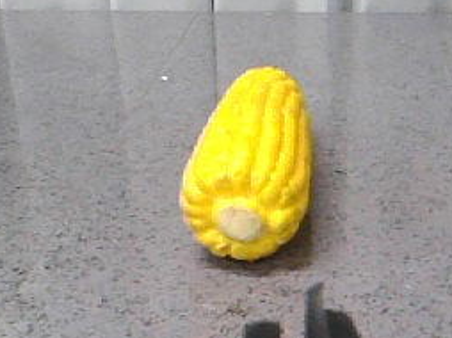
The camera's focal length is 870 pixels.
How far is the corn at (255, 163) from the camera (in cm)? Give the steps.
Physical span ≈ 5.1 cm
Opposite edges: (187, 160), (311, 166)
Span in the image = √((311 − 187)² + (166 − 160)²) = 124 px
Depth = focal length × physical span / span in the image = 870 × 5.1 / 124 = 35.8 cm
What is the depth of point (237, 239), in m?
0.33
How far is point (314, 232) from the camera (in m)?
0.38
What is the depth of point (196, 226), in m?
0.34
